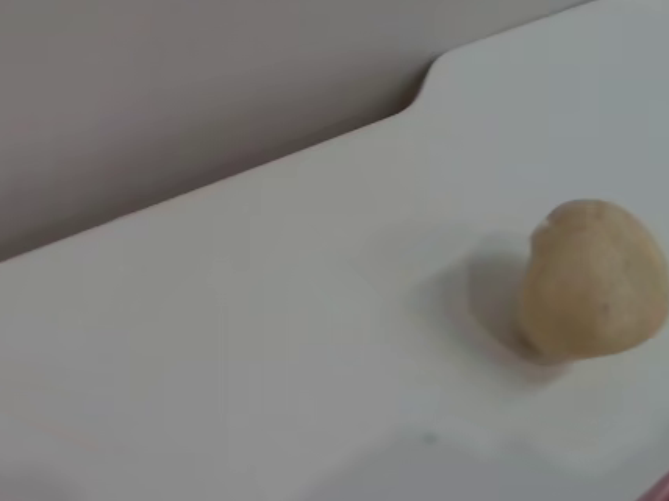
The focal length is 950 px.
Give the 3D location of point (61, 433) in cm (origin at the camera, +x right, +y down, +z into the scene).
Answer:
(-8.8, 5.9, 30.2)

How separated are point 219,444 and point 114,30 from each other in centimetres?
14.4

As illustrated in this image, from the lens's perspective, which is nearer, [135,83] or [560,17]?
[135,83]

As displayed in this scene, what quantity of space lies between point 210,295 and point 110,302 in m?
0.037

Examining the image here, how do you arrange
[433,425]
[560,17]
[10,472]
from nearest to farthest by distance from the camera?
1. [10,472]
2. [433,425]
3. [560,17]

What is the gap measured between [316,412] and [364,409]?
0.73 inches

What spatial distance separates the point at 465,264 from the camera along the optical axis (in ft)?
1.325

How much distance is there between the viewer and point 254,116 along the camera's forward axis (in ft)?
1.373

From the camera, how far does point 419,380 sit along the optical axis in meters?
0.359

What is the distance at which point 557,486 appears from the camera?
0.347 meters

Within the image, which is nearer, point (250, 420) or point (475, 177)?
point (250, 420)

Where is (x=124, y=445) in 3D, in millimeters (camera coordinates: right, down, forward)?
(-69, 64, 306)

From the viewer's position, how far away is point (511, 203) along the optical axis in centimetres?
43.6

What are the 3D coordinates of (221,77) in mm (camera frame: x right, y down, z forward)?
(-45, -69, 381)

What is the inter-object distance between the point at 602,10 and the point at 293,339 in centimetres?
31.5

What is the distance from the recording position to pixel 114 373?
321mm

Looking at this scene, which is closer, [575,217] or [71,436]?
[71,436]

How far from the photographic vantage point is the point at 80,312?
0.332m

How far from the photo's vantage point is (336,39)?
41.6 cm

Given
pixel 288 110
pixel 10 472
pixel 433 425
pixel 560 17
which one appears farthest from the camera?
pixel 560 17

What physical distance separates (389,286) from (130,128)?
0.392 ft

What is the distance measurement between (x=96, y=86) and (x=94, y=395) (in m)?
0.109

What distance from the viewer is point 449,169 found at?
1.438 feet
